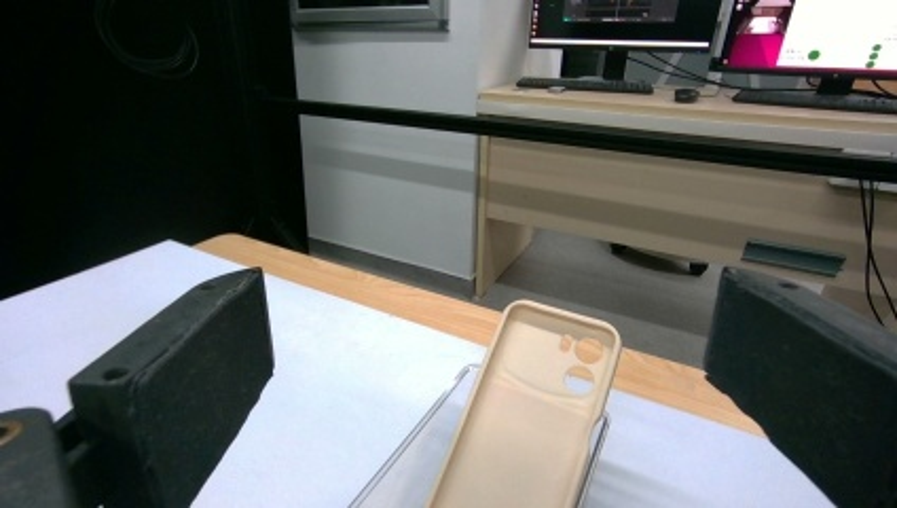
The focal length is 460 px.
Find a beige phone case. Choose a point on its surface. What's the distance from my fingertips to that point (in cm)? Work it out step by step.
Where the fingertips would meet: at (483, 280), depth ≈ 11.2 cm
Beige phone case: at (519, 456), depth ≈ 28.0 cm
Ahead = object depth - fingertip depth = 28.0 - 11.2 = 16.8 cm
Right of the fingertips ≈ 3.5 cm
Down from the fingertips ≈ 11.7 cm
Distance = √(ahead² + right² + down²) = √(16.8² + 3.5² + 11.7²) = 20.8 cm
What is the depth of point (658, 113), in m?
1.192
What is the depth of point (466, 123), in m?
1.159
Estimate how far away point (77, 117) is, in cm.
123.7
